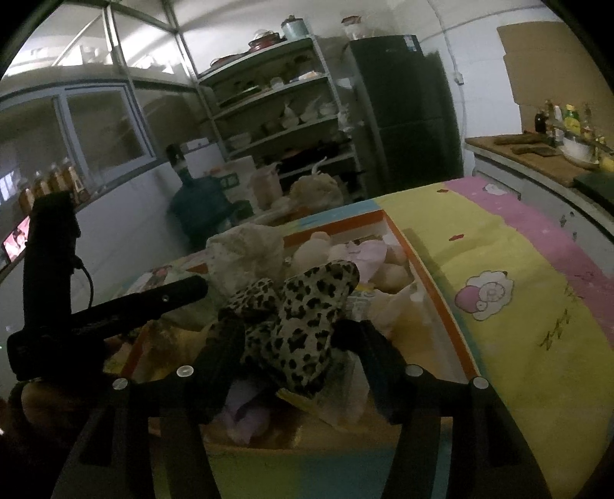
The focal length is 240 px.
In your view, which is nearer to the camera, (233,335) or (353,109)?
(233,335)

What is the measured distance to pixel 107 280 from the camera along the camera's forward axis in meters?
0.559

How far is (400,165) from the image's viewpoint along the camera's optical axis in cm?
159.6

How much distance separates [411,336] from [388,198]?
0.875 feet

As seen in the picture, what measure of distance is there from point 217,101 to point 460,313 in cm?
234.3

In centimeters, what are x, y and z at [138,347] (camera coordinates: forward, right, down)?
(20.7, -18.5, 9.7)

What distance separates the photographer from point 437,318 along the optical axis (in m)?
0.143

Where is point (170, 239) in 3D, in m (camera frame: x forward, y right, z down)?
(0.939, -0.587, -0.100)

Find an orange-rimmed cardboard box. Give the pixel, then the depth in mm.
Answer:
(431, 286), 151 mm

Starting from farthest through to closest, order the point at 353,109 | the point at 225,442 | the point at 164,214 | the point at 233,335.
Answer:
the point at 353,109
the point at 164,214
the point at 225,442
the point at 233,335

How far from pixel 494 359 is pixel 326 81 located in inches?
84.88

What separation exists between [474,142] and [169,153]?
4.324 ft

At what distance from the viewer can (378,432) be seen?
0.105 metres

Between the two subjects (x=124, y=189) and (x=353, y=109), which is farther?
(x=353, y=109)

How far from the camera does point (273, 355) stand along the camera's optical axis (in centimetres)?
11.1

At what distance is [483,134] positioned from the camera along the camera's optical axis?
113.2 centimetres

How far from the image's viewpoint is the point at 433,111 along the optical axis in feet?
4.343

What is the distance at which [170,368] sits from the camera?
190 mm

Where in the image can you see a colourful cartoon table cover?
(518, 299)
